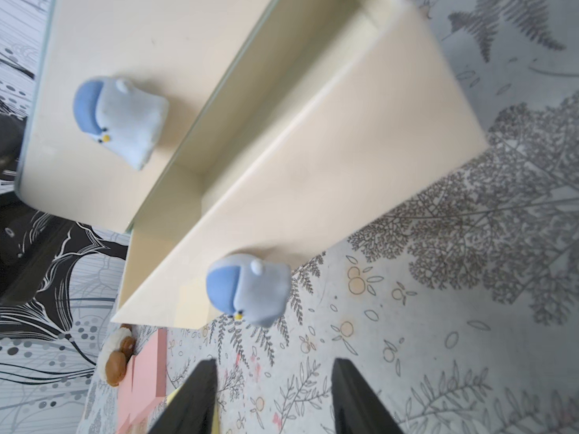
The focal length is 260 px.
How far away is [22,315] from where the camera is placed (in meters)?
0.534

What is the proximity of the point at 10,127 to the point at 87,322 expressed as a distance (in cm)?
67.3

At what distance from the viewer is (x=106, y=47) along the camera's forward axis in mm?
92

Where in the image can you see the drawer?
(309,163)

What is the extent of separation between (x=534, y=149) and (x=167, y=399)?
0.363 m

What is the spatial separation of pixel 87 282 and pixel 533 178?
811mm

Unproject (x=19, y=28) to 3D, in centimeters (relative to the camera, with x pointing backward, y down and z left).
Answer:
(-38.9, -27.1, 41.8)

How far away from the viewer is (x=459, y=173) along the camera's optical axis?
0.140m

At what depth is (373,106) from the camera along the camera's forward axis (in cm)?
7.1

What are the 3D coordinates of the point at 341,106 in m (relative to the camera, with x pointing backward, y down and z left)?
(-0.069, -0.026, -0.013)

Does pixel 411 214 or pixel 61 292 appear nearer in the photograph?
pixel 411 214

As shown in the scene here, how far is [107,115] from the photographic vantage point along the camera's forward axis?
0.091m

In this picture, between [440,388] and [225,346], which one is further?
[225,346]

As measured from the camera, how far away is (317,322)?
17.2 cm

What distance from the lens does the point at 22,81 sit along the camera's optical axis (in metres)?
0.472

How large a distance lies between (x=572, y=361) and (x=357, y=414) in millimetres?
81

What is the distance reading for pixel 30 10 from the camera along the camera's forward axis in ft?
1.205

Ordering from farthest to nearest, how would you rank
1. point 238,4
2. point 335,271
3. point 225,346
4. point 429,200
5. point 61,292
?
point 61,292 → point 225,346 → point 335,271 → point 429,200 → point 238,4
